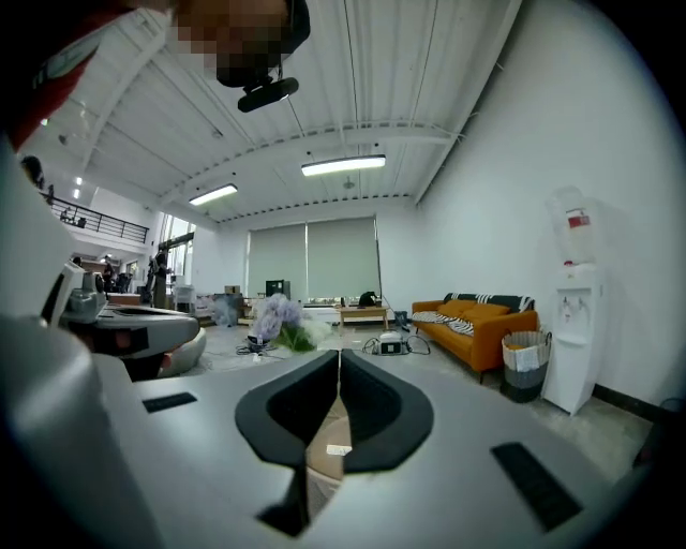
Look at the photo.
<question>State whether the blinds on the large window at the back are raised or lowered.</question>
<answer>The blinds on the back window are lowered.</answer>
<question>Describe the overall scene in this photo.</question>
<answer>A wide fisheye view shows a bright, high-ceilinged room with white walls, seating along the right side and a water dispenser nearby. Black gripper fingers on a grey body fill the foreground, with a bunch of pale purple flowers beyond them. Part of a person wearing a dark cap appears at the top, with the face blurred out.</answer>
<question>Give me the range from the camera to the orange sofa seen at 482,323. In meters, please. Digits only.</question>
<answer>0.91</answer>
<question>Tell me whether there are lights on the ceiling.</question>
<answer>Yes, there are long lights on the ceiling.</answer>
